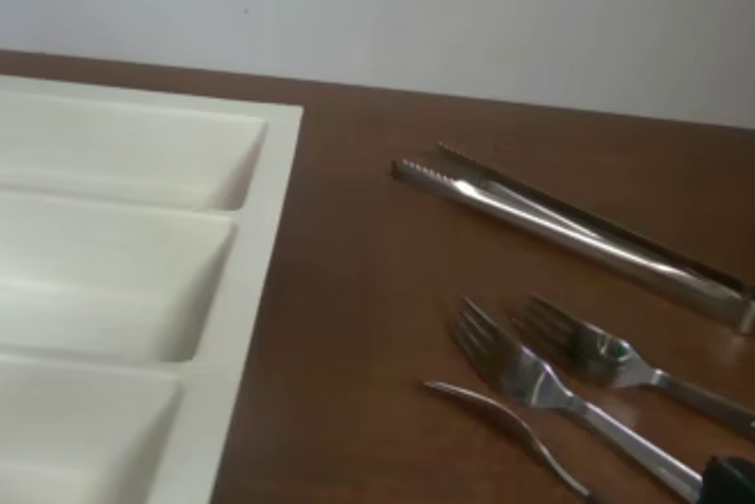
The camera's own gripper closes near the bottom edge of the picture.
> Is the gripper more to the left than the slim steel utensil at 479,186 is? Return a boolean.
true
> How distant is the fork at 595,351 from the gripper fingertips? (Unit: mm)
~279mm
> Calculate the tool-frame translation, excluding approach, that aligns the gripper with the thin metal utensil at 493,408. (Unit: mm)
right: 68mm, down: 136mm
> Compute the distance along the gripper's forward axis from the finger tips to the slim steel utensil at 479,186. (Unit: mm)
~366mm
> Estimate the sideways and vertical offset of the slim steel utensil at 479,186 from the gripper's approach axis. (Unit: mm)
right: 91mm, down: 105mm
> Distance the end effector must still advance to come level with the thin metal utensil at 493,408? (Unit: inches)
~7.3in
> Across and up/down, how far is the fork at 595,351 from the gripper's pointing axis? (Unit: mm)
right: 121mm, down: 128mm
